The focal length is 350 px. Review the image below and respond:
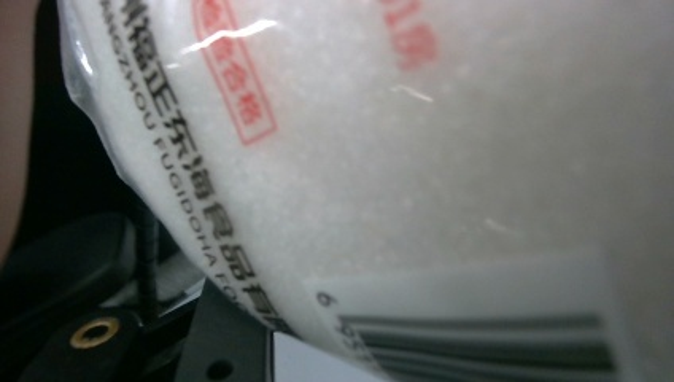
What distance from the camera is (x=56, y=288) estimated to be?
0.193 meters

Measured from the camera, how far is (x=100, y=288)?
0.655 ft

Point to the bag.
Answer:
(414, 159)

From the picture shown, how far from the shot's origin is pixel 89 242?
226 mm

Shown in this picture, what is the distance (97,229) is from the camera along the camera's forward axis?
237mm

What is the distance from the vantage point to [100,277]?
0.200 metres

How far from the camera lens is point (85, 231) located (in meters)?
0.238

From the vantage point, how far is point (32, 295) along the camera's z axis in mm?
193
